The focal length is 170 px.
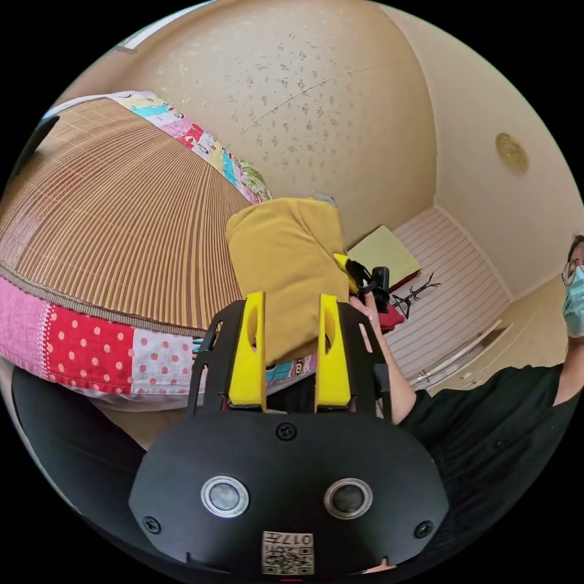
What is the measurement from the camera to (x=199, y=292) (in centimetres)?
31.9

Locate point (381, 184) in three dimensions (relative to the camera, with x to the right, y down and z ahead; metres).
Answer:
(1.351, -1.782, 2.149)

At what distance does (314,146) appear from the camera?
1498mm

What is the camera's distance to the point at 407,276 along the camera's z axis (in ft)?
8.165

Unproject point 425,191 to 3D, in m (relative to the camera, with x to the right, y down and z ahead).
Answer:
(2.562, -2.108, 2.404)

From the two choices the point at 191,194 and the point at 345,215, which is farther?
the point at 345,215

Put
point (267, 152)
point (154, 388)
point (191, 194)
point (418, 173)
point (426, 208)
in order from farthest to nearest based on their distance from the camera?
point (426, 208), point (418, 173), point (267, 152), point (191, 194), point (154, 388)

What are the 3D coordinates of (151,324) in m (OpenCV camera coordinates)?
(-0.211, 0.038, 0.199)

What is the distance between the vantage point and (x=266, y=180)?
1.699 metres

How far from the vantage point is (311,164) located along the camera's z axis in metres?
1.692

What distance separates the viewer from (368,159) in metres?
1.747

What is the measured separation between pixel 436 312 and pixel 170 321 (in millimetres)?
3388

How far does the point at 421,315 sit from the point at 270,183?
10.035 ft

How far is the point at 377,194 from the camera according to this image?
2.299 meters

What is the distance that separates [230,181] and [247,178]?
18.96 inches

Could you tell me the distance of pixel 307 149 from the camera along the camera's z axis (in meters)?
1.510

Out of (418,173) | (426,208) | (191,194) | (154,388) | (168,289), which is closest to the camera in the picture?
(154,388)

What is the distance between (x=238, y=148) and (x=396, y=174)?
2.334 m

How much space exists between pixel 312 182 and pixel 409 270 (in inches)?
79.97

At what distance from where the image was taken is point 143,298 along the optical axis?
0.675 ft

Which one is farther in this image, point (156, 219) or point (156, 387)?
point (156, 219)

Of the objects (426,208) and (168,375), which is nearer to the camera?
(168,375)

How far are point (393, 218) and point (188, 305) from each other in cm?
367.8
